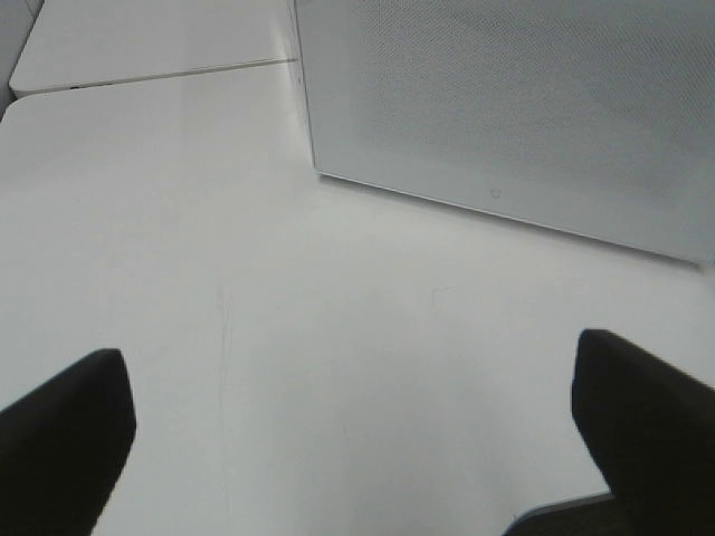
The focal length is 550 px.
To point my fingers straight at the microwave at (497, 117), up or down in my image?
The answer is up.
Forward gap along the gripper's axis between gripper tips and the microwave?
Roughly 11.6 in.
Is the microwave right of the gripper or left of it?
Hmm, right.
